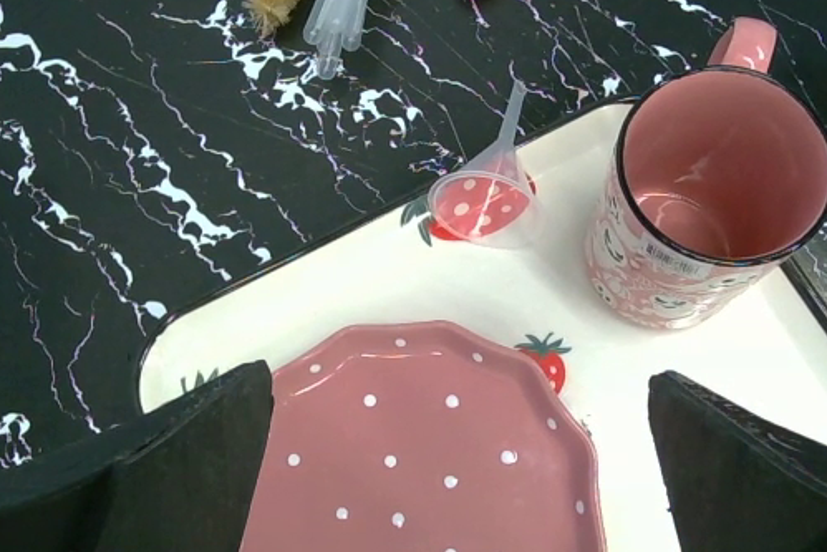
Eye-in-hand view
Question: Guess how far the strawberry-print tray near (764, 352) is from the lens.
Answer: about 34.6 cm

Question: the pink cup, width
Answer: about 8.4 cm

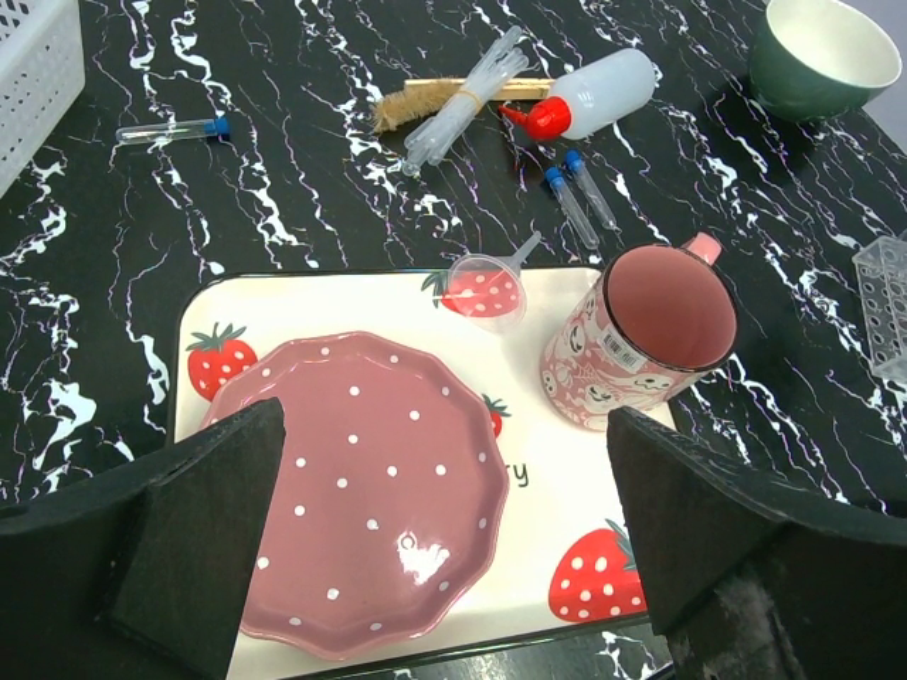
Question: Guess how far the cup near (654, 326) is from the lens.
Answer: about 32.9 cm

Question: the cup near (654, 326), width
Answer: about 8.2 cm

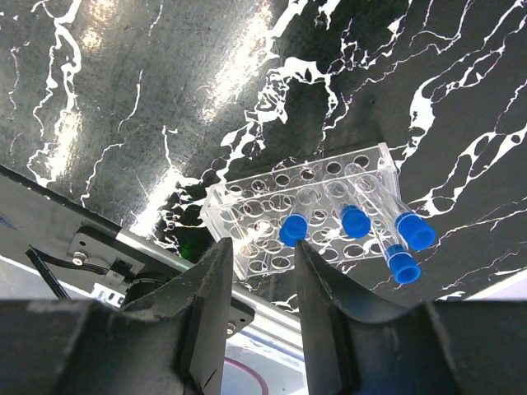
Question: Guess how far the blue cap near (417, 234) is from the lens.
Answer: about 14.7 cm

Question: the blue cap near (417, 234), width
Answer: about 1.3 cm

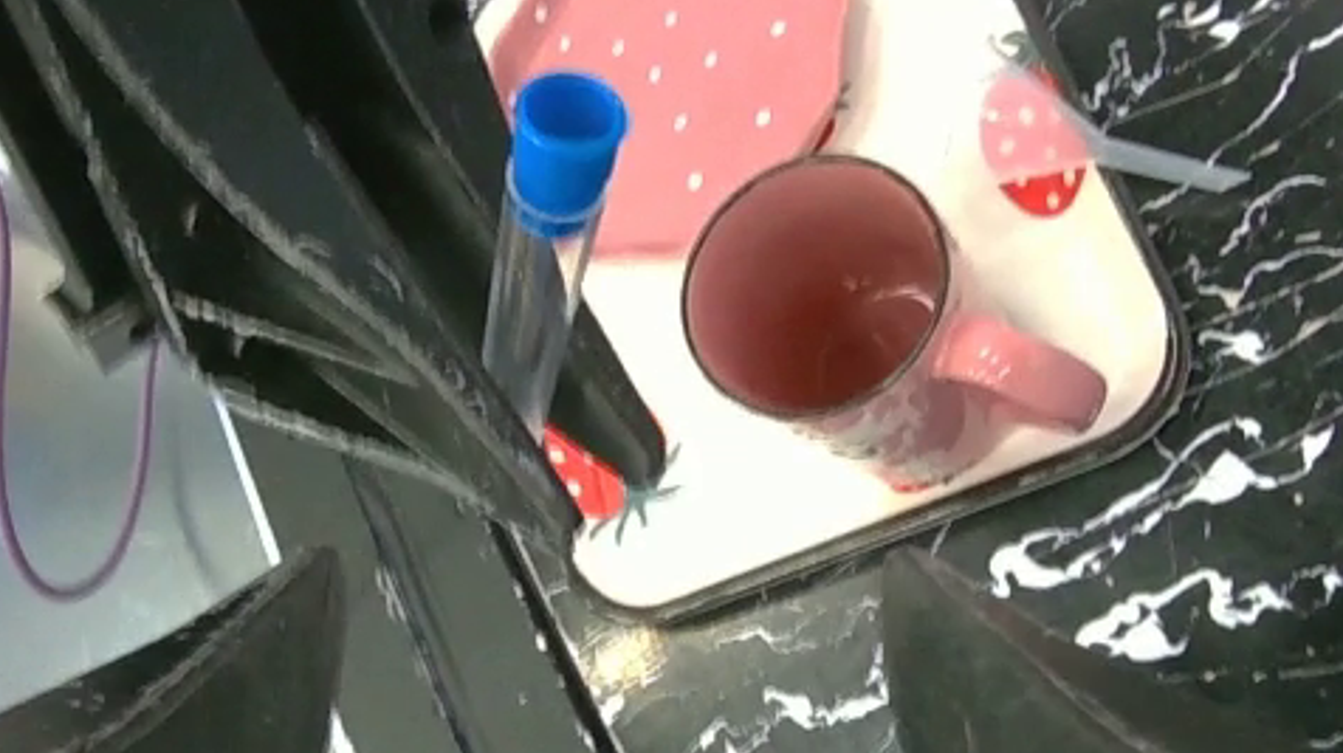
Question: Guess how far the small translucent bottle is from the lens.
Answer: about 12.6 cm

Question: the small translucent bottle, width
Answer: about 1.2 cm

